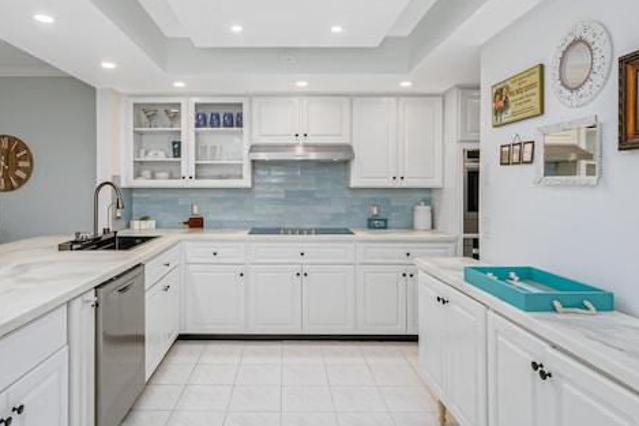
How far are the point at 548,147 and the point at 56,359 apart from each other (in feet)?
7.98

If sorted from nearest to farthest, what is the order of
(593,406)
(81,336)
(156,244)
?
(593,406) → (81,336) → (156,244)

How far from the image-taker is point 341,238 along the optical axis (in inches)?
144

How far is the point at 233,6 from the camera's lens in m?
2.19

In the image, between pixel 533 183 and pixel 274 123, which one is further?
pixel 274 123

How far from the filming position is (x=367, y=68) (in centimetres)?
333

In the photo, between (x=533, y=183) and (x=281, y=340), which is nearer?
(x=533, y=183)

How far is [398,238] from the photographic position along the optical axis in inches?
146

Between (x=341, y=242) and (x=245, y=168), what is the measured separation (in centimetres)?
117

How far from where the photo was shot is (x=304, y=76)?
3357 millimetres

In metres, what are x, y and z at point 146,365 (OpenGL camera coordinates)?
(-1.15, -1.00, -2.66)

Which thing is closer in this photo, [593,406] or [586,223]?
[593,406]

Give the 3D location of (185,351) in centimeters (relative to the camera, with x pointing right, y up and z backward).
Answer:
(-114, -117, -344)

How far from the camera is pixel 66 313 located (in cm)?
169

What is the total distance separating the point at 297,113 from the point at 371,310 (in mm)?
1955

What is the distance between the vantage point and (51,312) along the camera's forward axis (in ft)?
5.18

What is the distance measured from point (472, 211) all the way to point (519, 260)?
4.65 ft

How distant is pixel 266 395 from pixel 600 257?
2.08 metres

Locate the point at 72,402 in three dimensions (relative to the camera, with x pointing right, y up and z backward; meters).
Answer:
(-1.08, -0.83, -1.76)

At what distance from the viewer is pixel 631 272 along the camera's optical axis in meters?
1.64

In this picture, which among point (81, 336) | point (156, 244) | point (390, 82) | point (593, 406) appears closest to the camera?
point (593, 406)

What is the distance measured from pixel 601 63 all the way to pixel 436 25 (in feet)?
4.22

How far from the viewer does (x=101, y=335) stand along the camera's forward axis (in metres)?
1.96
